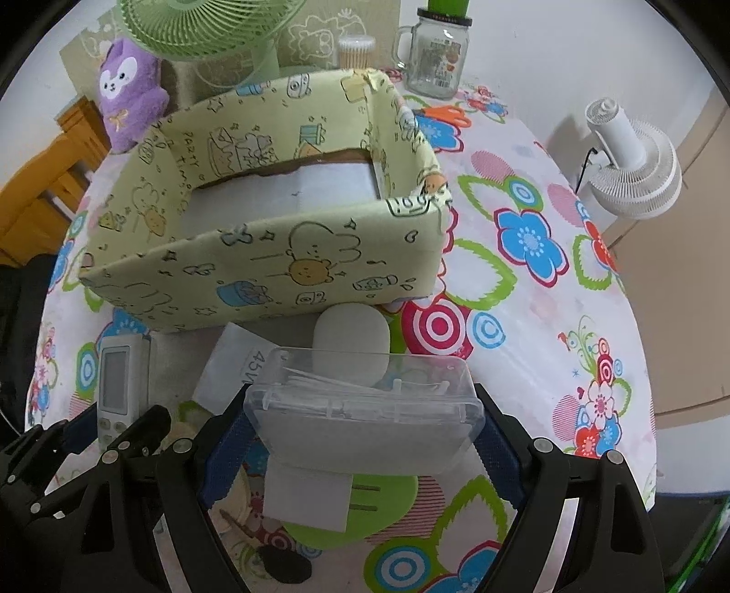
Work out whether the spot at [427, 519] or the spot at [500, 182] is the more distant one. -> spot at [500, 182]
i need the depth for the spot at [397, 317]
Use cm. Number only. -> 18.9
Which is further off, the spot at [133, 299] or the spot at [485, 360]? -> spot at [485, 360]
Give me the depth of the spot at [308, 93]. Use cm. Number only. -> 16.0
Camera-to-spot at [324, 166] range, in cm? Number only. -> 22.8
